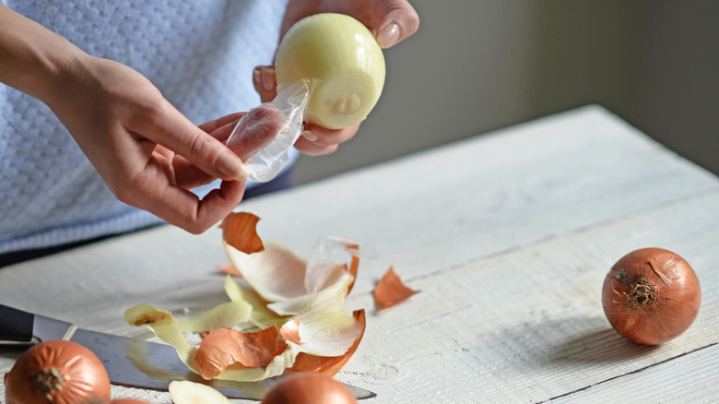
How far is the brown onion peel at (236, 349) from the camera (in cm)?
121.7
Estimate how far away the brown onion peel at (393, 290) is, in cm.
131.5
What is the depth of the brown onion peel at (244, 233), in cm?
128.8
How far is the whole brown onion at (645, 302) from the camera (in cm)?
122.0
